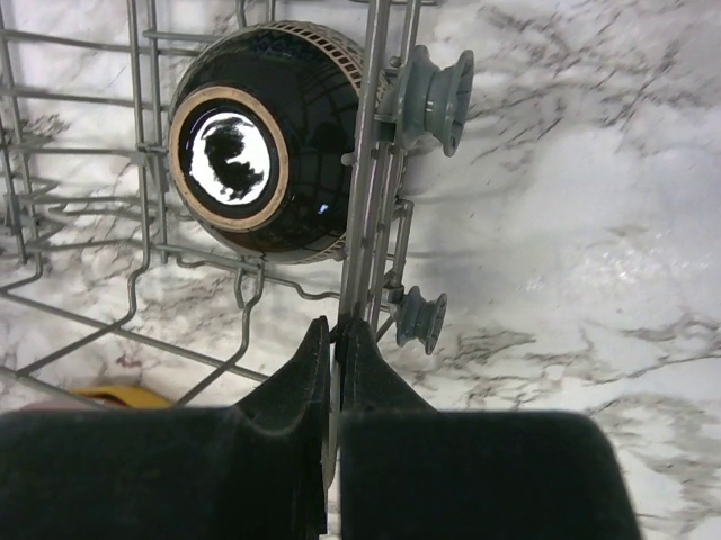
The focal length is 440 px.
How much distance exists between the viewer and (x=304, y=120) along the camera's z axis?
0.16 m

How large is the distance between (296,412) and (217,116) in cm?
12.6

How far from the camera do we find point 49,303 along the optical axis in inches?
13.37

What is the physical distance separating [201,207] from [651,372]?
0.724 ft

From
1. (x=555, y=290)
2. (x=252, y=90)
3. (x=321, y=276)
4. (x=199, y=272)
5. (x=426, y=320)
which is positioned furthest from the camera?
(x=199, y=272)

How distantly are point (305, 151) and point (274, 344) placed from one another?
15.4cm

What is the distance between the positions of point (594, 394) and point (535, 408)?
3.0cm

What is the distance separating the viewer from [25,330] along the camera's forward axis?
359 mm

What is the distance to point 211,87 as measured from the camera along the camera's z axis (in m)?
0.16

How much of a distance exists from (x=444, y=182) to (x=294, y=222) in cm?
8.1

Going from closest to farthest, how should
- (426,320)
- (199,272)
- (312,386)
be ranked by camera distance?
(312,386) < (426,320) < (199,272)

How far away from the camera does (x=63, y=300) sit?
1.090 ft

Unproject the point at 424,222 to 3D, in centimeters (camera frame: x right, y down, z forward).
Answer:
(3.0, -2.6, 22.4)

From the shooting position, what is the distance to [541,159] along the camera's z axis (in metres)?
0.20

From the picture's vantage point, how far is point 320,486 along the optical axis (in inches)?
3.77

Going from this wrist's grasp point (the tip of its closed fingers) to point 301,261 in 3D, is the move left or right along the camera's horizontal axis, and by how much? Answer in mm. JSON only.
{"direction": "left", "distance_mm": 22}

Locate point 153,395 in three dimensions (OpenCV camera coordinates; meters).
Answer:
(-0.157, 0.091, 0.327)

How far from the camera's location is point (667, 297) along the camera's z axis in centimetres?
19.9

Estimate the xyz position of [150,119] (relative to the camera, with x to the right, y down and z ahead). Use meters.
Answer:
(-0.126, -0.090, 0.257)

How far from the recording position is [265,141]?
0.16m

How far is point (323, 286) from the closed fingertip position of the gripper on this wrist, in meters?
0.11

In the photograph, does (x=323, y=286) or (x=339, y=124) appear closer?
(x=339, y=124)

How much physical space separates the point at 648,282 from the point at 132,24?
11.73 inches

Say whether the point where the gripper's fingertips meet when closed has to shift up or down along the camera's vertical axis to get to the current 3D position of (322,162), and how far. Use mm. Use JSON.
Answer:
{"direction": "up", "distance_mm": 60}

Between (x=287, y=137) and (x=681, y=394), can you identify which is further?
(x=681, y=394)

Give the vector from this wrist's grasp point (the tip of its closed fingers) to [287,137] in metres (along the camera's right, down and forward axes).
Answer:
(-0.021, -0.068, 0.009)

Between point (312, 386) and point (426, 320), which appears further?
point (426, 320)
